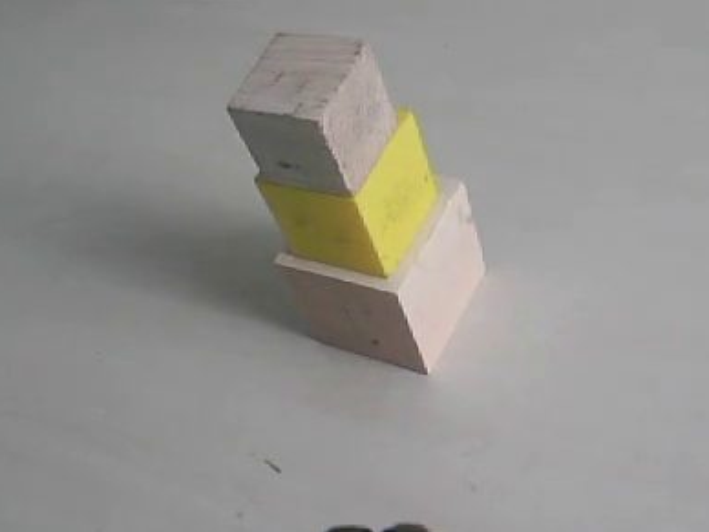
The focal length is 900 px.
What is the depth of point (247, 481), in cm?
51.5
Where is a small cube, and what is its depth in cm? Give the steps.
Pixel: (315, 117)
Endpoints: (234, 96), (396, 126)
Apparent size = √((396 − 234)² + (126 − 96)²) = 165 px
Actual size ≈ 7.6 cm
Distance = focal length × actual size ÷ apparent size = 900 × 7.6 ÷ 165 = 41.5 cm
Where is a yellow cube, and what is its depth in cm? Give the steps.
Pixel: (362, 233)
Endpoints: (288, 243), (432, 175)
Apparent size = √((432 − 288)² + (243 − 175)²) = 159 px
Actual size ≈ 8.3 cm
Distance = focal length × actual size ÷ apparent size = 900 × 8.3 ÷ 159 = 47.0 cm
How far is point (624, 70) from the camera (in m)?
0.623
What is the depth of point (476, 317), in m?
0.537
